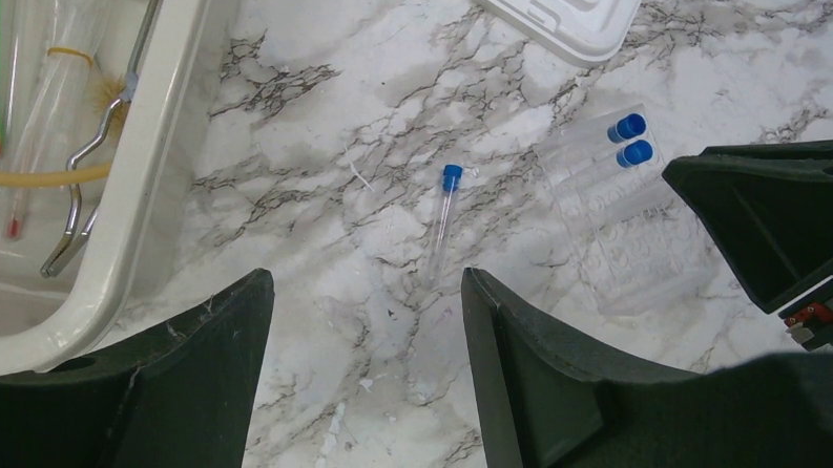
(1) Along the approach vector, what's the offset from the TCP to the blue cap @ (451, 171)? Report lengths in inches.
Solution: About 5.7 inches
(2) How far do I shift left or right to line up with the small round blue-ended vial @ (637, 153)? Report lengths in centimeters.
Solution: Right: 14.5 centimeters
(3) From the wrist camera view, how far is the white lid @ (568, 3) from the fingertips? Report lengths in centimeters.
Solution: About 31.7 centimeters
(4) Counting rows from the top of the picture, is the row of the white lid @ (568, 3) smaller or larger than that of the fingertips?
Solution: Smaller
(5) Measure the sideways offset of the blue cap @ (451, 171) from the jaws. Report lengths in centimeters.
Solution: Right: 4.9 centimeters
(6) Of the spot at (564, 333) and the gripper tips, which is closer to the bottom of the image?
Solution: The spot at (564, 333)
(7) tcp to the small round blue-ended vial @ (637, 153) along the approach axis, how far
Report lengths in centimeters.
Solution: About 10.9 centimeters
